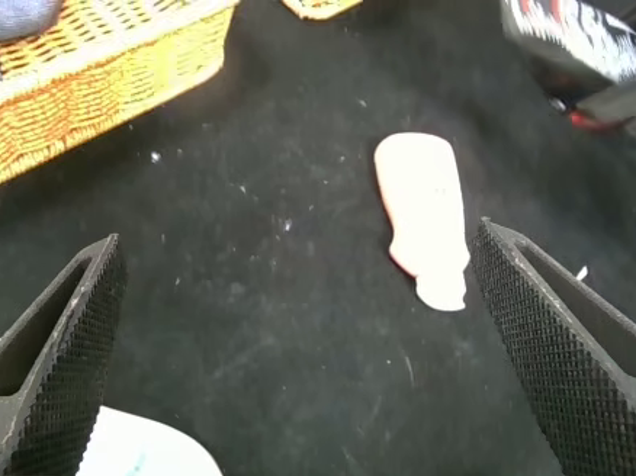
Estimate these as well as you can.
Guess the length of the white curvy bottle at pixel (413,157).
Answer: 11.6 cm
